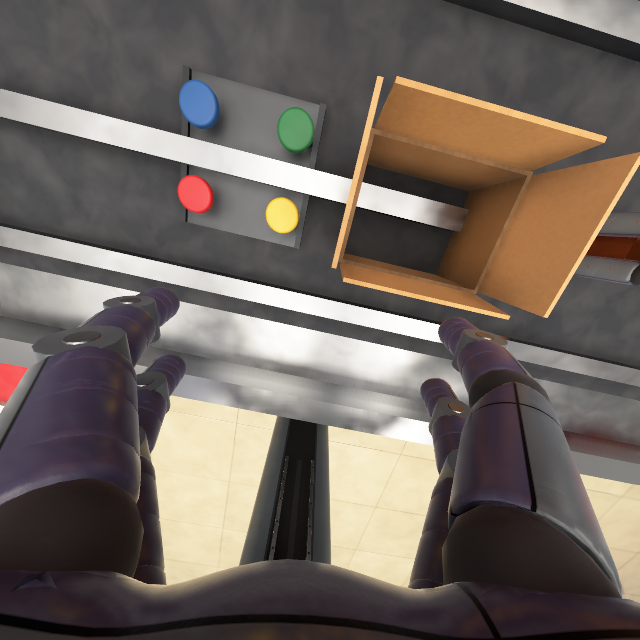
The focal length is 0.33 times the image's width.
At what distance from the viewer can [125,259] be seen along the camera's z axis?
1.195 feet

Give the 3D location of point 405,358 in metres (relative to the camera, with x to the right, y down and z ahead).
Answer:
(0.162, 0.073, 0.454)

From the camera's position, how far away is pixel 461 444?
63mm

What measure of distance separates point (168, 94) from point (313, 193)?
22.2 cm

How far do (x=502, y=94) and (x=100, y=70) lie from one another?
509 mm

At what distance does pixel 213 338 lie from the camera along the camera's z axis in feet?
1.467

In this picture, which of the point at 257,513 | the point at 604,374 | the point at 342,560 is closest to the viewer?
the point at 604,374

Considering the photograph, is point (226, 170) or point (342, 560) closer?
point (226, 170)

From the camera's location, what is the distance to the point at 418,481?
184.2 centimetres

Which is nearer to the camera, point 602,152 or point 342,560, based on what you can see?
point 602,152

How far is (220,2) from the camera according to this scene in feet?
0.913

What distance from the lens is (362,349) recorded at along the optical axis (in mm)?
449

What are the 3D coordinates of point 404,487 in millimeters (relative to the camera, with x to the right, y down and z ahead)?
(660, 1307, 1868)

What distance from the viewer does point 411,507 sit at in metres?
1.948

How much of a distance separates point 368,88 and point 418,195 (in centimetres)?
14.6

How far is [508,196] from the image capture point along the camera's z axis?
10.36 inches

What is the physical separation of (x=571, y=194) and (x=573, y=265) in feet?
0.212

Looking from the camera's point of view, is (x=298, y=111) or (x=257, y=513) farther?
(x=257, y=513)

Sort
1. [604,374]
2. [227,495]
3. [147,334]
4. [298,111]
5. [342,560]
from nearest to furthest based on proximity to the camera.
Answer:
[147,334], [298,111], [604,374], [227,495], [342,560]

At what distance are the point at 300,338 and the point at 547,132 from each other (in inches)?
14.92

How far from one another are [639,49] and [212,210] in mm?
553

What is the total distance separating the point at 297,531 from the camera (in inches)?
25.97

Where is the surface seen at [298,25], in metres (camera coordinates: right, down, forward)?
(-0.026, -0.349, 0.284)
